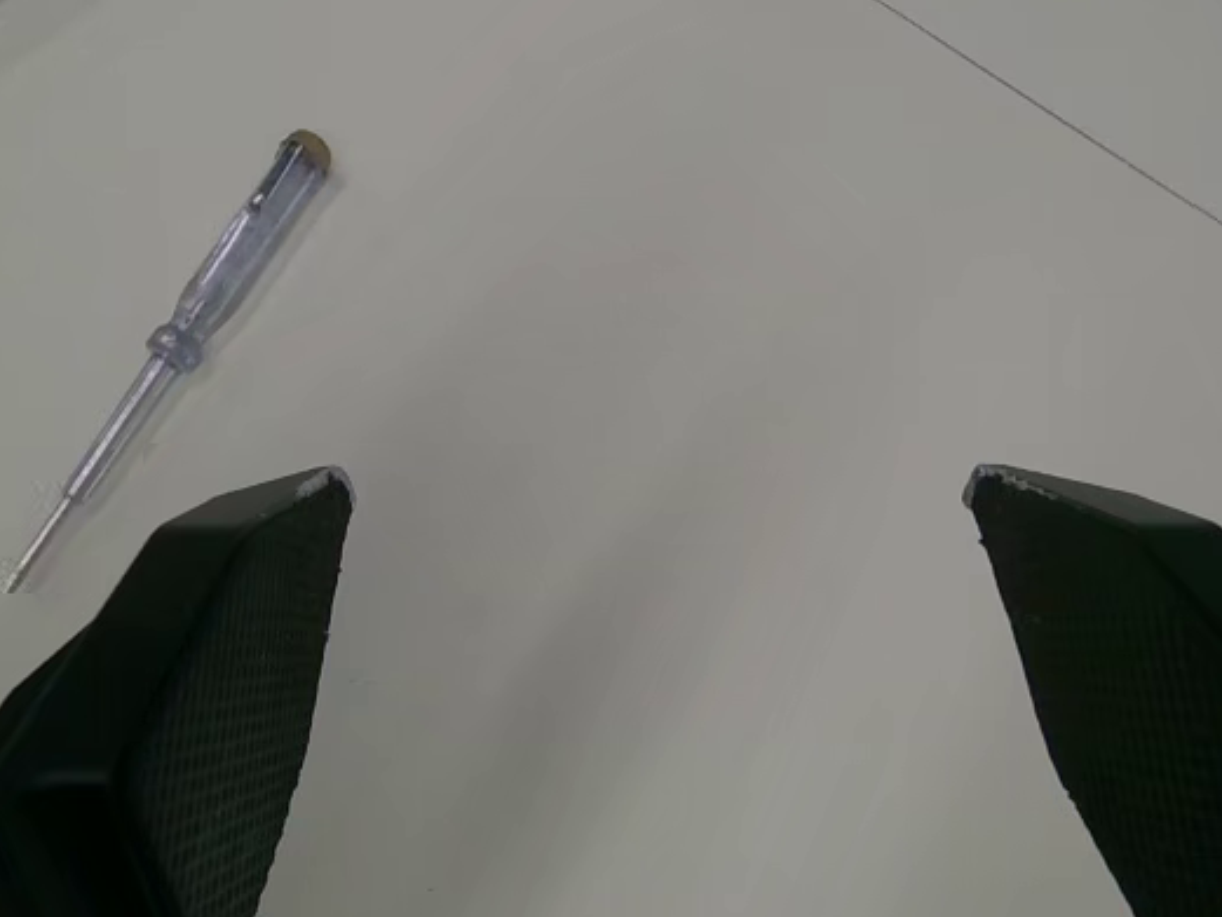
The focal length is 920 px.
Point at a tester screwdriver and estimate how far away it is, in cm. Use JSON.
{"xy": [170, 350], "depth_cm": 22.0}
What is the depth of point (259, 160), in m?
0.244
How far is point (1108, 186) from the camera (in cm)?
29.3
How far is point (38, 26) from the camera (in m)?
0.246
